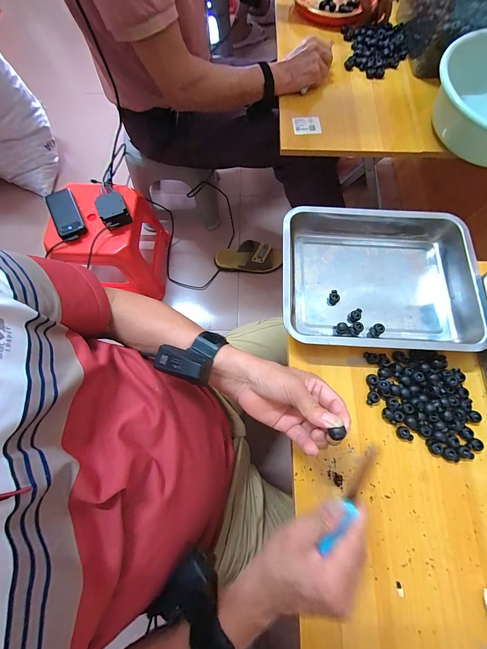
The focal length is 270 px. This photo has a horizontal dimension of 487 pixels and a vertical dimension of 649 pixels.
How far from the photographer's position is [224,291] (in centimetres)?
99.1

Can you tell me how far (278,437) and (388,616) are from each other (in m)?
0.52

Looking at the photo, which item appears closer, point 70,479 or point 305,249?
point 70,479

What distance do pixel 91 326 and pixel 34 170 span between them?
1.12 m

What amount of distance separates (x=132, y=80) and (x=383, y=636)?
0.99 meters

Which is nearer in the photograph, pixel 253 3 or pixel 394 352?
pixel 394 352

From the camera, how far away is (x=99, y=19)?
434mm

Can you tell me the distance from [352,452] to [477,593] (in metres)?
0.21

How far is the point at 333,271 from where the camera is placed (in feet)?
1.57

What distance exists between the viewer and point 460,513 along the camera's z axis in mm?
364

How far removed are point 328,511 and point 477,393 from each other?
0.32 meters

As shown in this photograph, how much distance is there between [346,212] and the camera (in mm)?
465

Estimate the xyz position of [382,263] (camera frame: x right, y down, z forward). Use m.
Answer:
(0.253, -0.112, 0.486)

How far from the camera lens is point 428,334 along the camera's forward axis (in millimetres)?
437

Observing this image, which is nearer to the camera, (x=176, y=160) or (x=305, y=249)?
(x=305, y=249)

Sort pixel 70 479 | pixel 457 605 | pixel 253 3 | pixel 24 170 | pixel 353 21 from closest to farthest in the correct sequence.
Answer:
1. pixel 70 479
2. pixel 457 605
3. pixel 353 21
4. pixel 24 170
5. pixel 253 3

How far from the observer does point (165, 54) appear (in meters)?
0.46

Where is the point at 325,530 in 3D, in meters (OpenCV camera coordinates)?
(0.080, 0.201, 0.260)

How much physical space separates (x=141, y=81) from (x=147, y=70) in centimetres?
4.5

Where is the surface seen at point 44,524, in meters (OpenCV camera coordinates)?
(-0.149, 0.150, 0.200)

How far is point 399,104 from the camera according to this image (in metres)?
0.65

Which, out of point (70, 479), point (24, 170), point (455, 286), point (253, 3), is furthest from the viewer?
point (253, 3)

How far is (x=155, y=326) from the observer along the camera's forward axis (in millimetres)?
355
